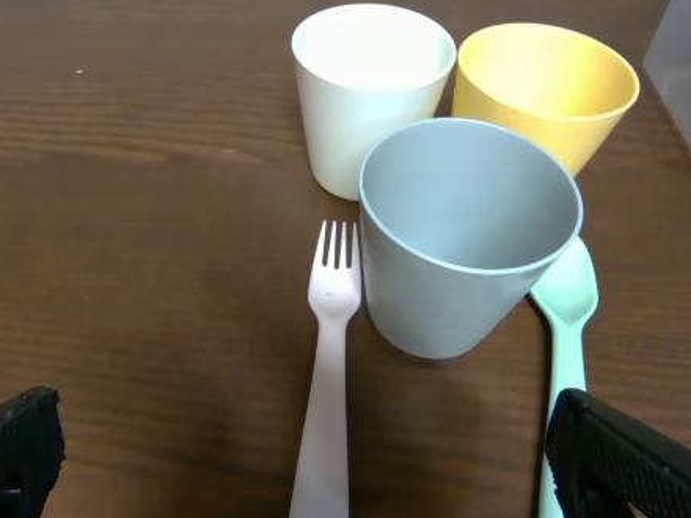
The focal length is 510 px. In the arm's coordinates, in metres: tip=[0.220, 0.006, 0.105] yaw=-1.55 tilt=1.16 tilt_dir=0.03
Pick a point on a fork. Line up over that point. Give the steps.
Fork: at (316, 488)
Going straight down, the gripper lands: below the picture
Gap right in the picture ≈ 0.007 m
Gap up in the picture ≈ 0.016 m
Picture right, in the arm's axes = (cos(yaw), sin(yaw)) = (cos(-1.55), sin(-1.55)) = (0.021, -1.000)
Picture up, in the arm's axes = (-sin(yaw), cos(yaw)) = (1.000, 0.021)
Move = gap right * picture right + gap up * picture up = 0.007 * (0.021, -1.000) + 0.016 * (1.000, 0.021) = (0.016, -0.007) m
Target = tip + move = (0.220, 0.006) + (0.016, -0.007) = (0.236, -0.001) m
Length of the move = sqrt(0.016^2 + (-0.007)^2) = 0.017 m
Lined up already (within 0.02 m)? 0.017 < 0.02, so yes
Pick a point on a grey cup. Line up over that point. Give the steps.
Grey cup: at (470, 195)
Going straight down, the gripper lands: below the picture
Gap right in the picture ≈ 0.074 m
Gap up in the picture ≈ 0.119 m
Picture right, in the arm's axes = (cos(yaw), sin(yaw)) = (cos(-1.55), sin(-1.55)) = (0.021, -1.000)
Picture up, in the arm's axes = (-sin(yaw), cos(yaw)) = (1.000, 0.021)
Move = gap right * picture right + gap up * picture up = 0.074 * (0.021, -1.000) + 0.119 * (1.000, 0.021) = (0.121, -0.072) m
Target = tip + move = (0.220, 0.006) + (0.121, -0.072) = (0.341, -0.066) m
Length of the move = sqrt(0.121^2 + (-0.072)^2) = 0.141 m
Lined up already (within 0.02 m)? 0.141 >= 0.02, so no
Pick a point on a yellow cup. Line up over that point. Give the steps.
Yellow cup: at (547, 83)
Going straight down, the gripper lands: below the picture
Gap right in the picture ≈ 0.126 m
Gap up in the picture ≈ 0.191 m
Picture right, in the arm's axes = (cos(yaw), sin(yaw)) = (cos(-1.55), sin(-1.55)) = (0.021, -1.000)
Picture up, in the arm's axes = (-sin(yaw), cos(yaw)) = (1.000, 0.021)
Move = gap right * picture right + gap up * picture up = 0.126 * (0.021, -1.000) + 0.191 * (1.000, 0.021) = (0.194, -0.122) m
Target = tip + move = (0.220, 0.006) + (0.194, -0.122) = (0.414, -0.116) m
Length of the move = sqrt(0.194^2 + (-0.122)^2) = 0.229 m
Lined up already (within 0.02 m)? 0.229 >= 0.02, so no
